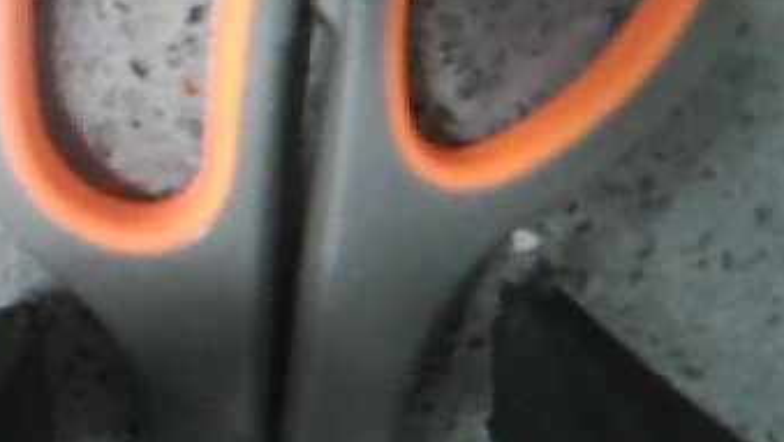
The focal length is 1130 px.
How far left or right, up or down, and forward or back must the fingertips move to reach the scissors located at (269, 295)?
Left: 0.2 centimeters, up: 0.8 centimeters, forward: 0.4 centimeters

